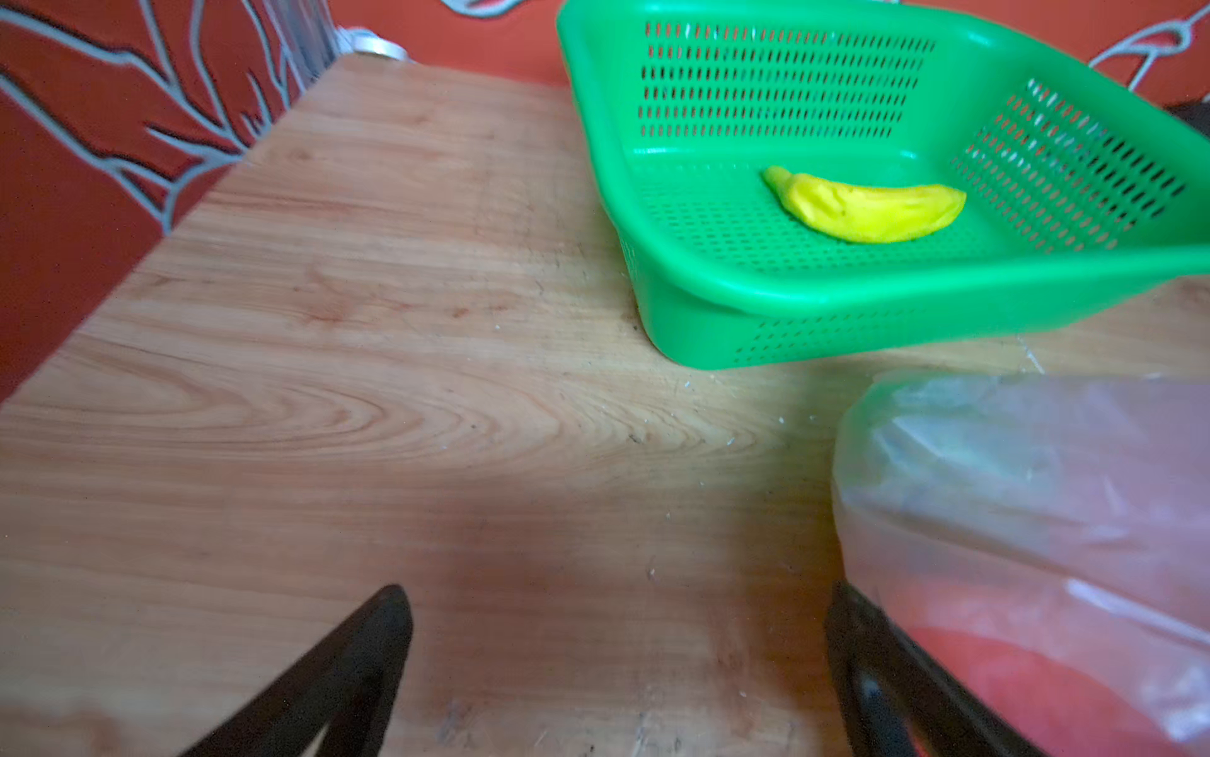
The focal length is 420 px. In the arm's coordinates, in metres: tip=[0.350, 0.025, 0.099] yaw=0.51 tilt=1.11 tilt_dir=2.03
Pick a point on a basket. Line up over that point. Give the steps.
Basket: at (854, 93)
Where the gripper would land: (588, 650)
Gap right in the picture ≈ 0.204 m
Gap up in the picture ≈ 0.358 m
Picture right, in the arm's axes = (cos(yaw), sin(yaw)) = (cos(0.51), sin(0.51)) = (0.873, 0.488)
Picture up, in the arm's axes = (-sin(yaw), cos(yaw)) = (-0.488, 0.873)
Move = gap right · picture right + gap up · picture up = 0.204 · (0.873, 0.488) + 0.358 · (-0.488, 0.873) = (0.003, 0.412) m
Goal = tip + move = (0.350, 0.025) + (0.003, 0.412) = (0.353, 0.437) m
Distance to move = √(0.003² + 0.412²) = 0.412 m
Already lined up (within 0.02 m)? 0.412 ≥ 0.02, so no
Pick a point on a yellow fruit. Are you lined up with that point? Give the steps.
Yellow fruit: at (859, 214)
Where the gripper would land: (588, 650)
Gap right in the picture ≈ 0.175 m
Gap up in the picture ≈ 0.232 m
Picture right, in the arm's axes = (cos(yaw), sin(yaw)) = (cos(0.51), sin(0.51)) = (0.873, 0.488)
Picture up, in the arm's axes = (-sin(yaw), cos(yaw)) = (-0.488, 0.873)
Move = gap right · picture right + gap up · picture up = 0.175 · (0.873, 0.488) + 0.232 · (-0.488, 0.873) = (0.040, 0.288) m
Goal = tip + move = (0.350, 0.025) + (0.040, 0.288) = (0.390, 0.313) m
Distance to move = √(0.040² + 0.288²) = 0.291 m
Lined up (within 0.02 m)? 0.291 ≥ 0.02, so no
